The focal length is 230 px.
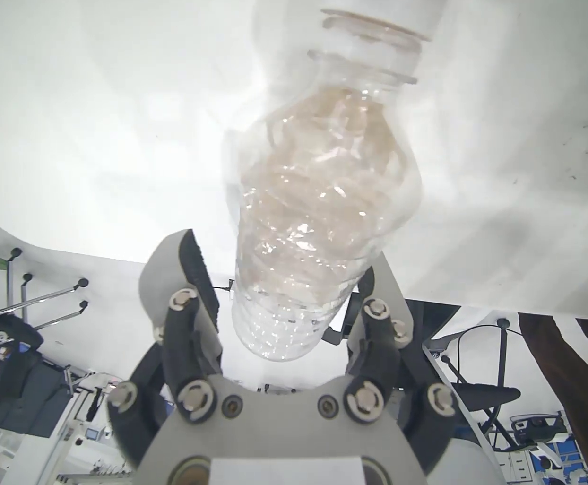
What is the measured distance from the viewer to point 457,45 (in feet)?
0.256

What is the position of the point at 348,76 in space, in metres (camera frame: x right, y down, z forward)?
(0.020, -0.063, 0.085)

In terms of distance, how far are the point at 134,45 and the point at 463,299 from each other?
262 mm

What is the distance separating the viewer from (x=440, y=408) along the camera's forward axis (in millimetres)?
65

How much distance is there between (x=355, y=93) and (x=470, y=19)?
4.5 centimetres

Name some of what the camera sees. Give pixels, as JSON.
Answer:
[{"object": "clear plastic bottle", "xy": [319, 194]}]

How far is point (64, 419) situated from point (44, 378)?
849 millimetres

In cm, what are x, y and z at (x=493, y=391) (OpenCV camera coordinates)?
(96.5, 71.5, 102.4)

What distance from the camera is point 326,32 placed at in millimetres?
80

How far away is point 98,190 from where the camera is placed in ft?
0.465

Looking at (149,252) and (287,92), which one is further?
(149,252)

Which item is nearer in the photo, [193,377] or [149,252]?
[193,377]

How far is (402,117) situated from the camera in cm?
9.7

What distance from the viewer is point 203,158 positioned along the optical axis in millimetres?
120

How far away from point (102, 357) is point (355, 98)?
146.08 inches

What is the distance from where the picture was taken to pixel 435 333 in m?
0.731

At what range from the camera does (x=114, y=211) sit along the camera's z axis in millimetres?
153

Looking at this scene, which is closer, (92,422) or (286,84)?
(286,84)
